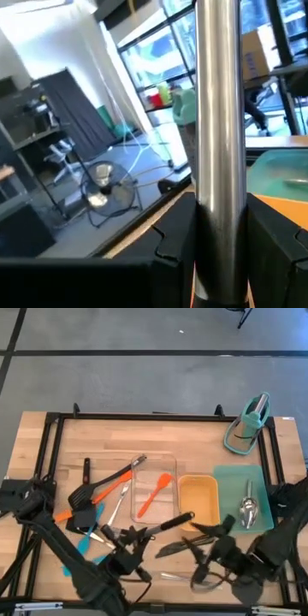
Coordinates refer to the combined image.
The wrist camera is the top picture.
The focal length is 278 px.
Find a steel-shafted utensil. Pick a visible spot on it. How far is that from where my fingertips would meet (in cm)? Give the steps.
Where the fingertips would meet: at (216, 205), depth ~ 11.0 cm
Steel-shafted utensil: at (220, 128), depth ~ 8.9 cm
Forward = object depth - fingertip depth = 8.9 - 11.0 = -2.1 cm
Right of the fingertips ~ -0.1 cm
Down from the fingertips ~ -2.8 cm
Straight-line distance = sqrt(forward**2 + right**2 + down**2) = sqrt((-2.1)**2 + (-0.1)**2 + (-2.8)**2) = 3.5 cm
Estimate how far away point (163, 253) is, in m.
0.061
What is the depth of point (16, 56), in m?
3.771
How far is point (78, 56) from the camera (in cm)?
427.6
